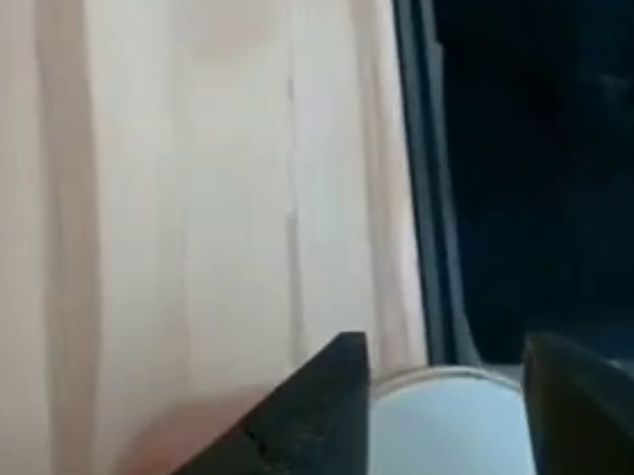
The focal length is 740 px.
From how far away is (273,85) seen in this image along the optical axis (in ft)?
0.982

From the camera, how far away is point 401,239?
325mm

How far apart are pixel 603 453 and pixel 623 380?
0.012 meters

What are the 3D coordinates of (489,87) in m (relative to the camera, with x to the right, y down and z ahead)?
(0.160, -0.138, 0.666)

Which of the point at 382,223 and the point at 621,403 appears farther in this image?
the point at 382,223

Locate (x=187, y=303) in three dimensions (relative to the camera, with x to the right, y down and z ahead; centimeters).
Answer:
(-4.4, 2.3, 26.2)

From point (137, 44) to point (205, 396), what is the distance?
0.127m

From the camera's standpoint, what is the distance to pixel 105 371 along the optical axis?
0.240 metres

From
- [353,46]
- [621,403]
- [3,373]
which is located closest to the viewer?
[621,403]

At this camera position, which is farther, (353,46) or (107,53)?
(353,46)

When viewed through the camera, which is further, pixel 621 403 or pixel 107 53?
pixel 107 53

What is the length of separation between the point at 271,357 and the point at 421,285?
8.2 cm

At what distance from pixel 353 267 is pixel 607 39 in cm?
49.6

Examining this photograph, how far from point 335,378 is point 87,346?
0.169 metres

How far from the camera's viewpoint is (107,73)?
258 millimetres

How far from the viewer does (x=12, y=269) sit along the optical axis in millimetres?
230

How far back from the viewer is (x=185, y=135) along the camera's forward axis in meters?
0.272

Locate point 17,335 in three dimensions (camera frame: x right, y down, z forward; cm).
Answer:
(-8.9, 2.9, 22.7)

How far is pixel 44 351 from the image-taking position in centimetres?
23.1

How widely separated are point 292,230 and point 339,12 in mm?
104

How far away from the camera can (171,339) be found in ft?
0.839

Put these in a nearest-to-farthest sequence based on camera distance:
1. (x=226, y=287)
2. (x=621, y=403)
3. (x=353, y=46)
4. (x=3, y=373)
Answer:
1. (x=621, y=403)
2. (x=3, y=373)
3. (x=226, y=287)
4. (x=353, y=46)

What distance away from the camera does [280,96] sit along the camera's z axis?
0.301 m
